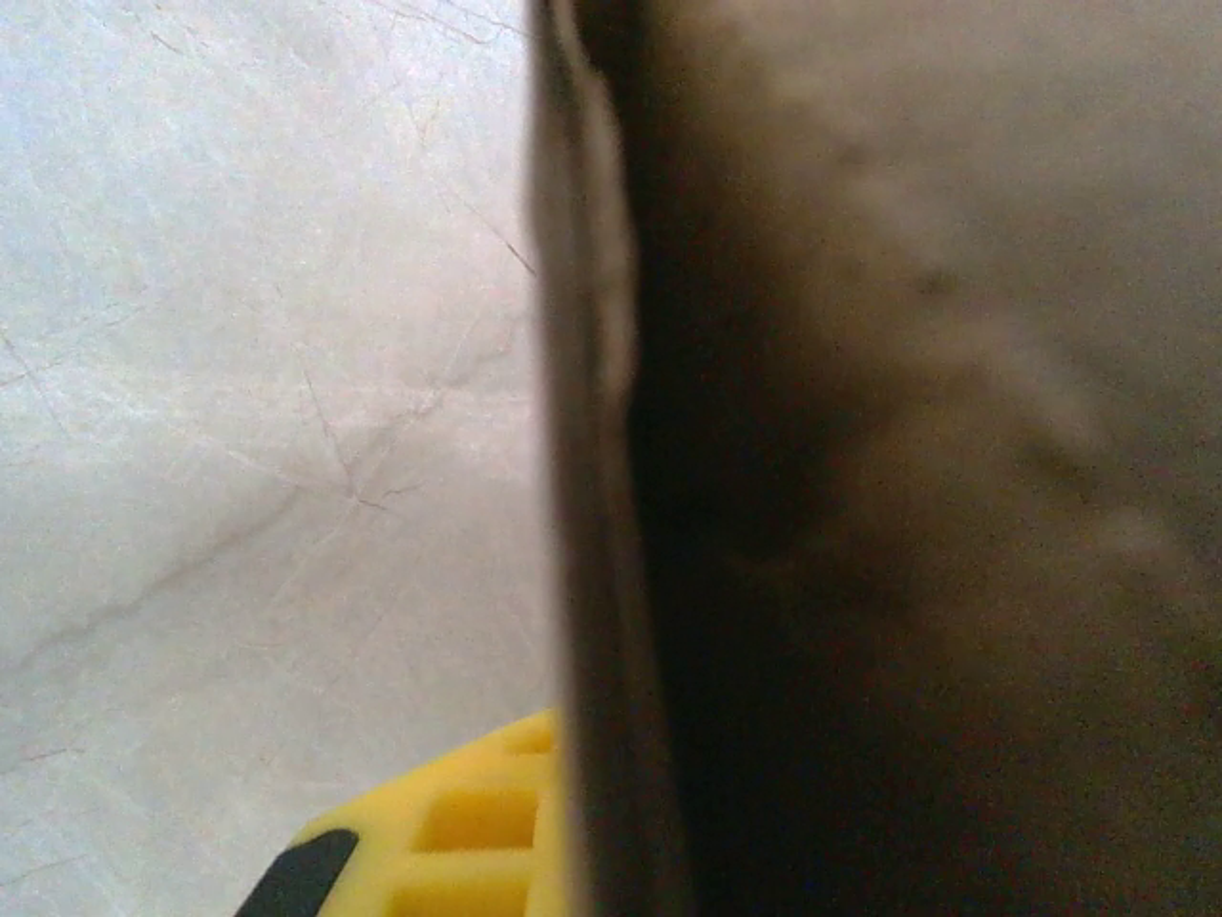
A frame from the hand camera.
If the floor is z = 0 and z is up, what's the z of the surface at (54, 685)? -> It's 0 mm up.
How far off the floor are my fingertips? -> The tips are 68 mm up.
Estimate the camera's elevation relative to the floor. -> It's 140 mm up.
